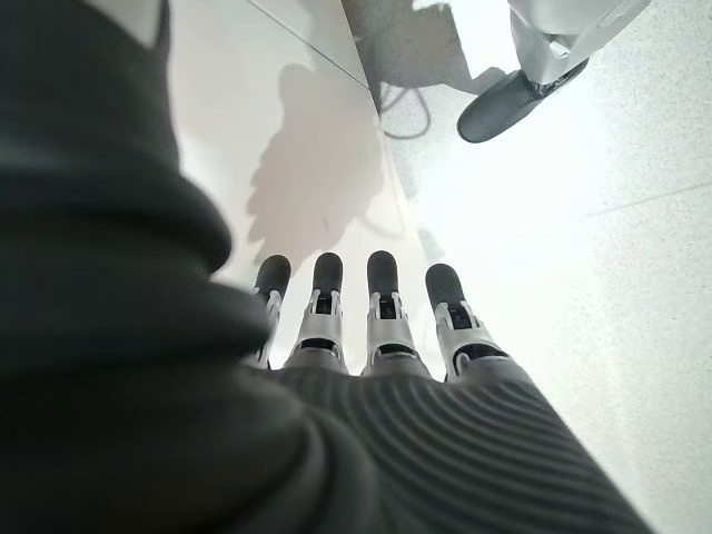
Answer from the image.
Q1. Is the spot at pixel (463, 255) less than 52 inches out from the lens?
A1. Yes.

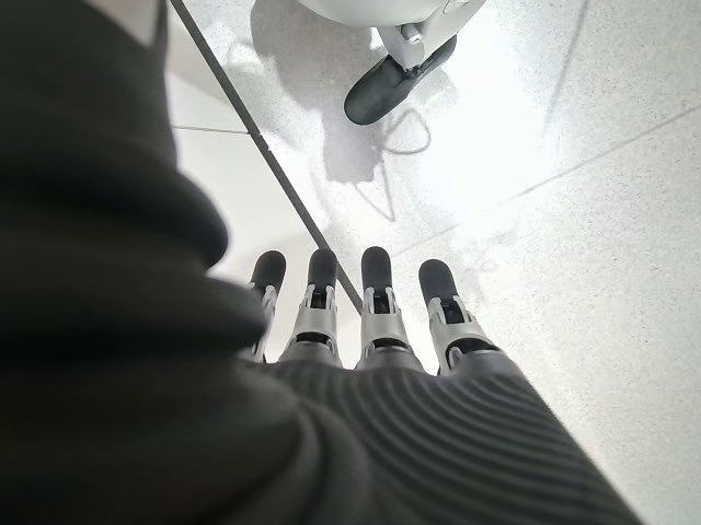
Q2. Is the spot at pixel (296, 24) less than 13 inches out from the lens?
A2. No.

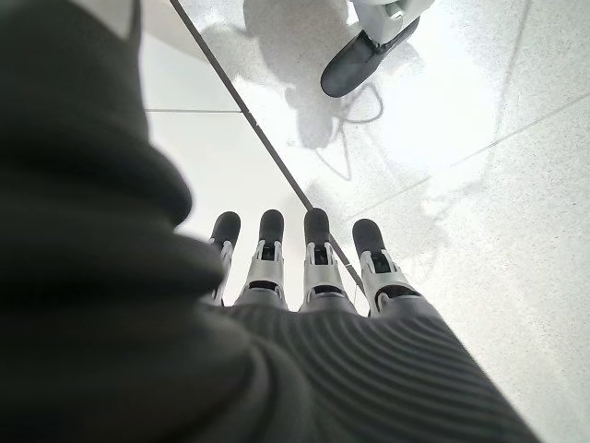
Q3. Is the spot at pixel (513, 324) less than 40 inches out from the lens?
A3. Yes.

